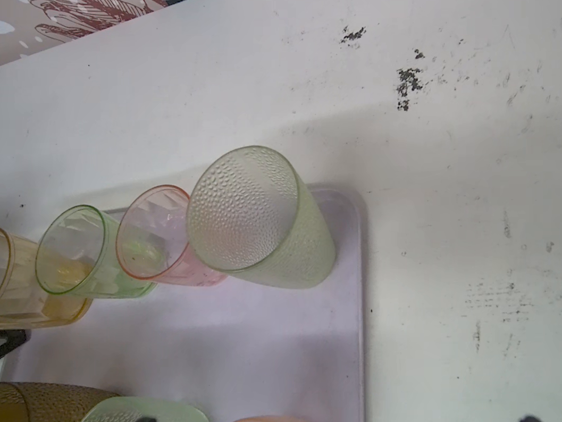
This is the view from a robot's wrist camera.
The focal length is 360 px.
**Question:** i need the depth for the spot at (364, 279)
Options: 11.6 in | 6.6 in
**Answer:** 11.6 in

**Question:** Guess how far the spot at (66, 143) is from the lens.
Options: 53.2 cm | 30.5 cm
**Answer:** 53.2 cm

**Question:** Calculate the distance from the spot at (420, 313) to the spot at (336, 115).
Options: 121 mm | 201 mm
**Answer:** 201 mm

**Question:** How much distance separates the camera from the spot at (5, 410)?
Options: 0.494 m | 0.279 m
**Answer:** 0.279 m

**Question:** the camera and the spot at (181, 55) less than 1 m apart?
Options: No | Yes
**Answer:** Yes

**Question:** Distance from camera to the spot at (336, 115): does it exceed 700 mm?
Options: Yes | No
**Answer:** No

